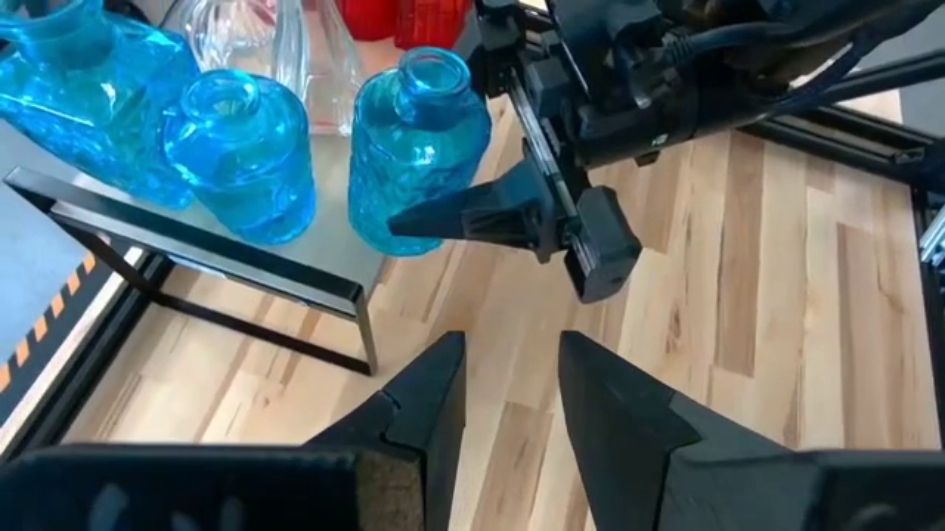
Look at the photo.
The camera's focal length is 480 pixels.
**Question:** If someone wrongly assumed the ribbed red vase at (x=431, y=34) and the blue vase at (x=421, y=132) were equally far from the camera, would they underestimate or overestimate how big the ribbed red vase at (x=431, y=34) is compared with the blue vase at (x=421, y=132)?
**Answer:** underestimate

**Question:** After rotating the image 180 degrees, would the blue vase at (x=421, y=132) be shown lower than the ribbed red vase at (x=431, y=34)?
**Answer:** no

